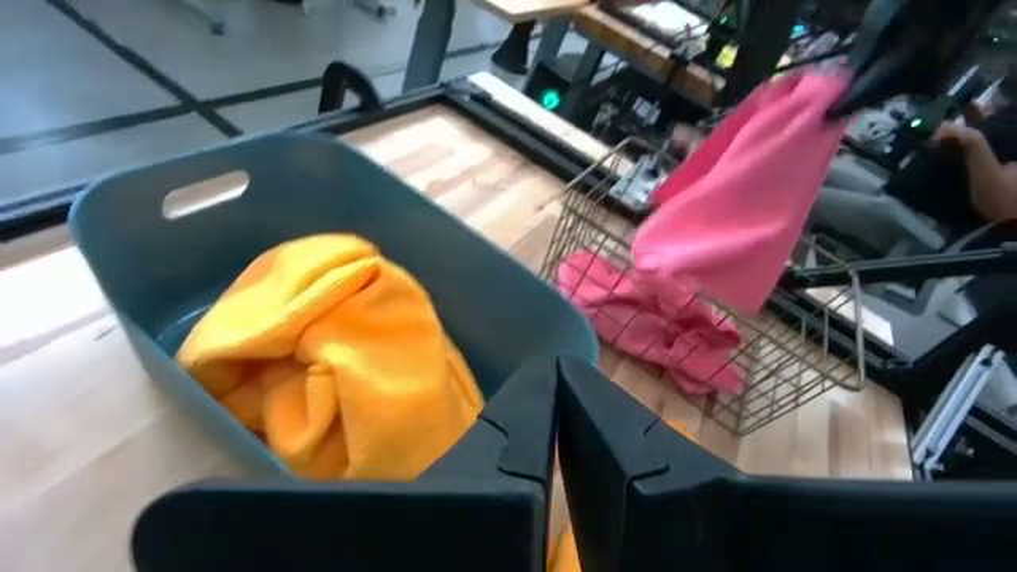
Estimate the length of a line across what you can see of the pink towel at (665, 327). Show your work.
Real span: about 21.5 cm
Endpoints: (564, 261), (742, 378)
Apparent span = sqrt((742 - 564)^2 + (378 - 261)^2) = 213 px
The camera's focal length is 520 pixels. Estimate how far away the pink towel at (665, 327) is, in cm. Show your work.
Depth = focal length * real span / apparent span = 520 * 21.5 / 213 = 52.5 cm
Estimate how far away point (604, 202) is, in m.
0.71
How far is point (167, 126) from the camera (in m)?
1.91
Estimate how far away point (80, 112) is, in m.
1.80
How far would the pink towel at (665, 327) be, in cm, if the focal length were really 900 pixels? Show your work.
Depth = focal length * real span / apparent span = 900 * 21.5 / 213 = 90.8 cm
